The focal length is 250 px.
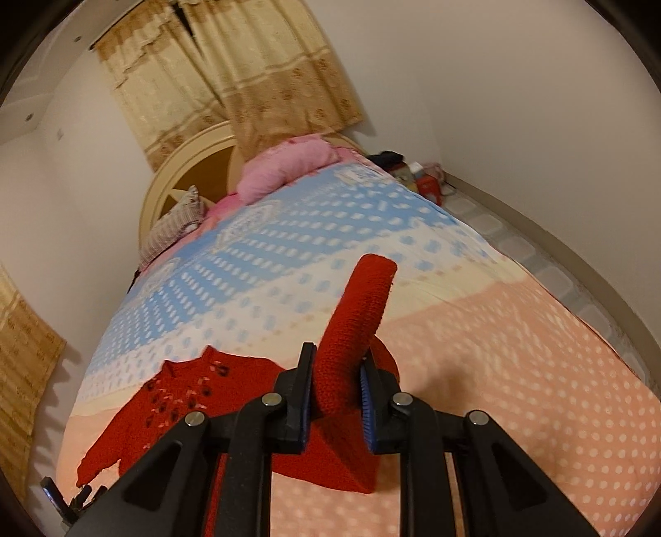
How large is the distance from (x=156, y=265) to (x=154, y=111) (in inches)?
44.11

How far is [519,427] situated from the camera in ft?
0.587

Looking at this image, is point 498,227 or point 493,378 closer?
point 493,378

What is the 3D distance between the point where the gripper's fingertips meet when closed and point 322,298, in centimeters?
32.6

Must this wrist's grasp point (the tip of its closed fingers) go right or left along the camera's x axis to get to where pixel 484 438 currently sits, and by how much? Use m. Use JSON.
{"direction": "right", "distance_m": 0.041}

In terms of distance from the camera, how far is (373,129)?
60.27 inches

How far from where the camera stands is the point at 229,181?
1557 mm

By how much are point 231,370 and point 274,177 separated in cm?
101.9

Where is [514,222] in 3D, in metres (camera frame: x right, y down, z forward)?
(1.038, -0.357, 1.151)

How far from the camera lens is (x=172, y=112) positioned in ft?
3.904

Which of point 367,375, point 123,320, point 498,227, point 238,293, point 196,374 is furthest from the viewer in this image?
point 498,227

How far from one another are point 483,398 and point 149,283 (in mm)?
1412

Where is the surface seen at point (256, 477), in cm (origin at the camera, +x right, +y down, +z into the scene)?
(-1.7, 4.4, 4.4)

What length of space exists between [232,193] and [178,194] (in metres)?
0.454

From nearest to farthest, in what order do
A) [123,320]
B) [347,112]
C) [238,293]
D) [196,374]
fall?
[196,374] < [238,293] < [123,320] < [347,112]

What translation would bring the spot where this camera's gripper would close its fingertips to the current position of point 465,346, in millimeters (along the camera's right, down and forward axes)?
(165, 41, 154)

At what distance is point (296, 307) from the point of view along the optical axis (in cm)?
46.5

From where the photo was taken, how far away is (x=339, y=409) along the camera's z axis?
0.279ft

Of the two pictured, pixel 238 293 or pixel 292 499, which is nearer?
pixel 292 499

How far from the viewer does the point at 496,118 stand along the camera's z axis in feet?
2.847

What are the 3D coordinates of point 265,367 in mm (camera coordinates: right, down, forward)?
(-107, 130, 381)

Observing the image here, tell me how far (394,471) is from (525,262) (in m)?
1.210

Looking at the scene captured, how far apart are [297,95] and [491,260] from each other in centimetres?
154.4

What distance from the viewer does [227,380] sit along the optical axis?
1.278ft

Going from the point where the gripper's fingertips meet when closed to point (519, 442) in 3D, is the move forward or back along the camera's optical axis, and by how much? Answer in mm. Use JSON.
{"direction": "forward", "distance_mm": 38}

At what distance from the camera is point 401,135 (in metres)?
1.571

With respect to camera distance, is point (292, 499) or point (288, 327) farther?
point (288, 327)
